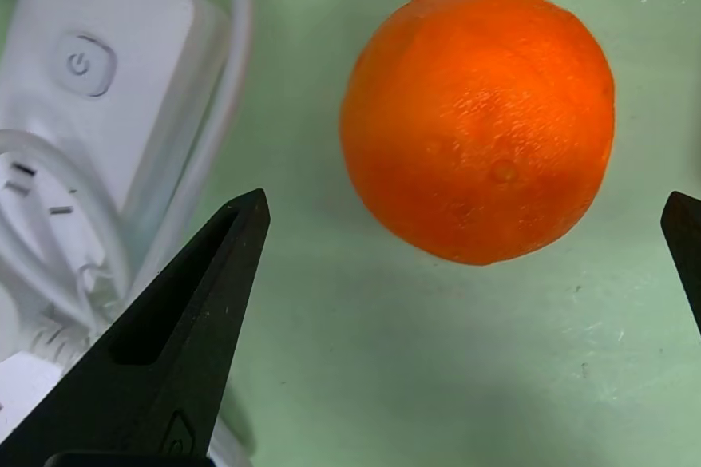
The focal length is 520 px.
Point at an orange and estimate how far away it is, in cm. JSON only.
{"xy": [478, 120], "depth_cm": 12.2}
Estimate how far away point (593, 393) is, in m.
0.20
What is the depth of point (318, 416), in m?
0.20
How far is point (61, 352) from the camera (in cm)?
16.3
